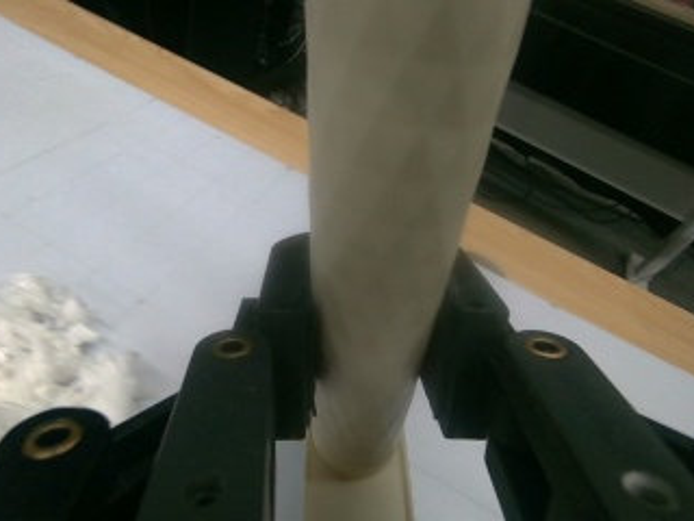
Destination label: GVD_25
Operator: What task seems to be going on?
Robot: Gripping a pale cylindrical object
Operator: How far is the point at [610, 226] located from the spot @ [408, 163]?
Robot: Roughly 195.7 cm.
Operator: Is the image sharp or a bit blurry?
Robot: A bit blurry
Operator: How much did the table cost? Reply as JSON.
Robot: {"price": null, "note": "can't tell from the photo"}
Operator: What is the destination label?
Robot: The destination label is GVD_25.
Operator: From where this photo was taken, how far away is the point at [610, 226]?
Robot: Roughly 176.4 cm.
